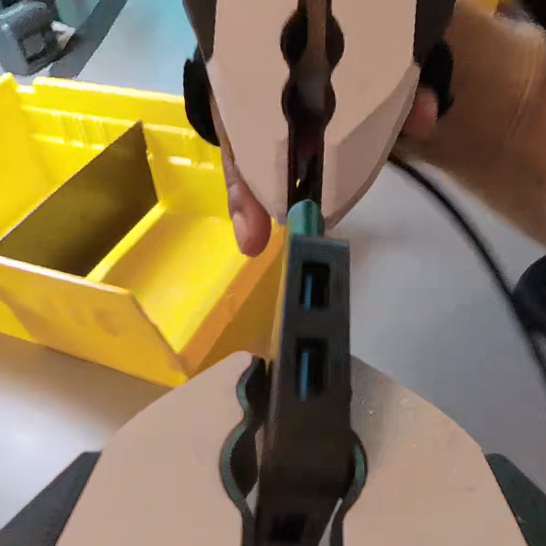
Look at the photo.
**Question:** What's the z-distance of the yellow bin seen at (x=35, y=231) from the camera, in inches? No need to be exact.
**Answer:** Approximately 17 inches.

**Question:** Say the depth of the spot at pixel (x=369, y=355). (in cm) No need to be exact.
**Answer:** Approximately 39 centimeters.

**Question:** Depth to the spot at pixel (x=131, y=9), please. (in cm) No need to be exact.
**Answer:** Approximately 96 centimeters.

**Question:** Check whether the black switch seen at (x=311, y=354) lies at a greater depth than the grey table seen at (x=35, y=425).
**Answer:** No.

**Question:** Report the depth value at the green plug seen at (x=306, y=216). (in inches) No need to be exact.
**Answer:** Approximately 6 inches.

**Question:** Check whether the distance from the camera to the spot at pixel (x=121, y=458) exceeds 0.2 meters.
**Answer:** No.

